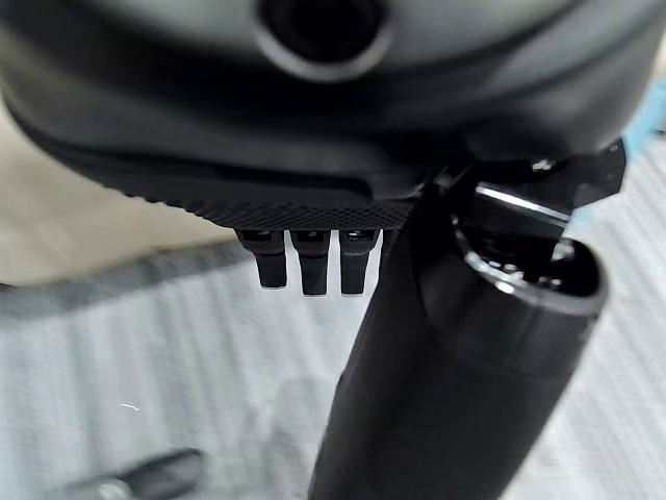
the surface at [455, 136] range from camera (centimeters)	5.7
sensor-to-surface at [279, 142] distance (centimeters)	6.0
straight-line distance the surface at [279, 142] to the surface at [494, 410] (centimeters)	7.1
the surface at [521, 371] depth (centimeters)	6.3
